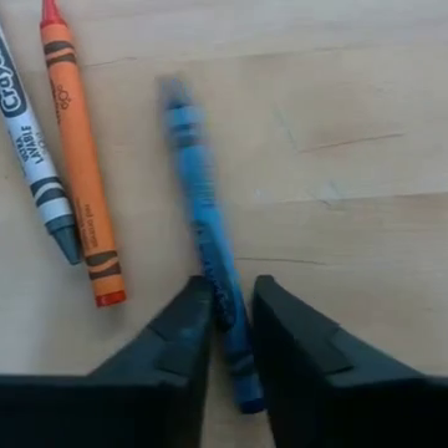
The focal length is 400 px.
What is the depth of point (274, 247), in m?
0.099
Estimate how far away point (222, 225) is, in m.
0.097
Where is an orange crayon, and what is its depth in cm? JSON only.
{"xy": [98, 243], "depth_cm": 9.6}
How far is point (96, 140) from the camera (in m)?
0.104
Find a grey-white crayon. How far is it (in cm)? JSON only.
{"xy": [26, 136], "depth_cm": 10.1}
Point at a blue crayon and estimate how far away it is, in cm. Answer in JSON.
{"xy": [182, 112], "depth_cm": 10.0}
